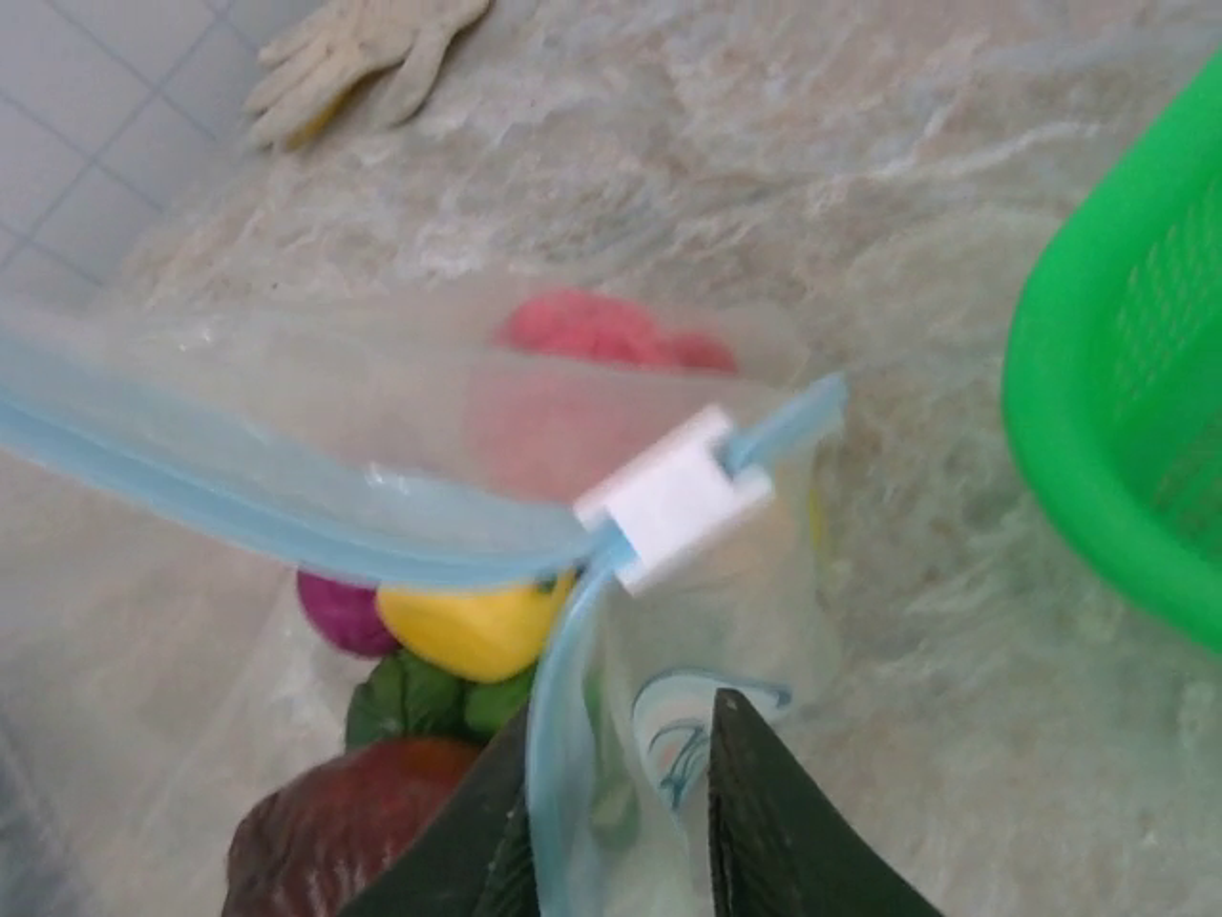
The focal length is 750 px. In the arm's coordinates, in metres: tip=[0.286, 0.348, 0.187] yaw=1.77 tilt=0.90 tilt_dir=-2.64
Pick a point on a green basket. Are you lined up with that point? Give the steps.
Green basket: at (1114, 358)
Spot straight below the gripper: (822, 756)
Offset right in the image ~ 0.097 m
Offset up in the image ~ 0.100 m
Image right, in the arm's axes = (cos(yaw), sin(yaw)) = (cos(1.77), sin(1.77)) = (-0.198, 0.980)
Image up, in the arm's axes = (-sin(yaw), cos(yaw)) = (-0.980, -0.198)
Move = offset right * image right + offset up * image up = 0.097 * (-0.198, 0.980) + 0.100 * (-0.980, -0.198) = (-0.117, 0.075) m
New position = tip + move = (0.286, 0.348) + (-0.117, 0.075) = (0.169, 0.423) m
Length of the move = sqrt((-0.117)**2 + 0.075**2) = 0.139 m
Lined up (within 0.02 m)? 0.139 >= 0.02, so no
